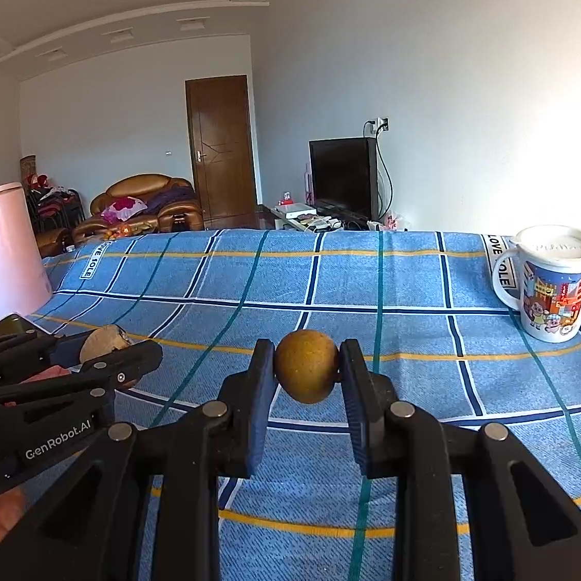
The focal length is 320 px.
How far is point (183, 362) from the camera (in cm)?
26.9
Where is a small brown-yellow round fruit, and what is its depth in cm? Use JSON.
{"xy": [305, 366], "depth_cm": 10.8}
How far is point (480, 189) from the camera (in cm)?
109.9
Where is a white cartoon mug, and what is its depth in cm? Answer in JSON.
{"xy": [550, 283], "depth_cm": 21.9}
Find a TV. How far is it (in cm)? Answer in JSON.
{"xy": [344, 177], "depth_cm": 175.8}
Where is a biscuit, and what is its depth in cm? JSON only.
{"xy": [104, 342], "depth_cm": 15.2}
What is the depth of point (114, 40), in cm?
270.7
